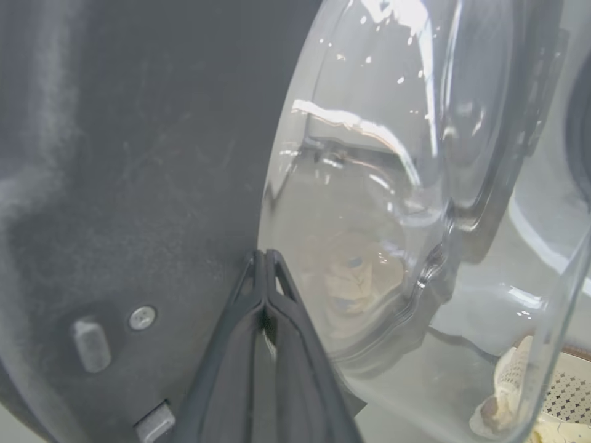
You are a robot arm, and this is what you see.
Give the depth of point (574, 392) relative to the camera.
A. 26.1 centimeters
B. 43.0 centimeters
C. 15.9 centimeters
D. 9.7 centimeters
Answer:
B
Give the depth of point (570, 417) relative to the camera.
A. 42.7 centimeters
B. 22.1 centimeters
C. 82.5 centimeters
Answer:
A
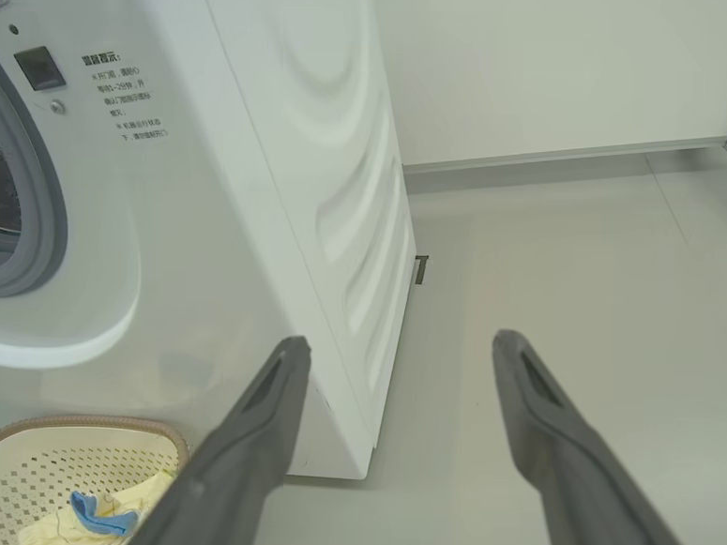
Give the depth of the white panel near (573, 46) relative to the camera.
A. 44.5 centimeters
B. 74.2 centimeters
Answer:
B
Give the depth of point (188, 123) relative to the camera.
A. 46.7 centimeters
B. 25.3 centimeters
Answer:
B
